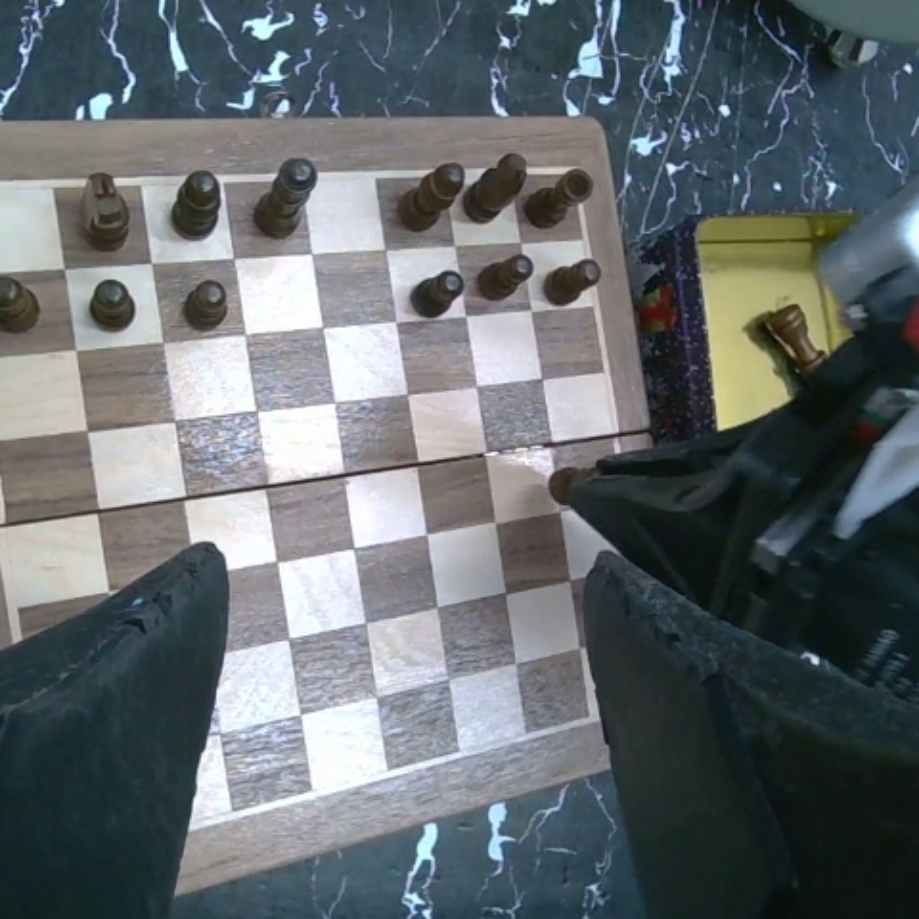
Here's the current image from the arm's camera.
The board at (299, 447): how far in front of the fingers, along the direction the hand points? about 130mm
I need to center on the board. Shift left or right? left
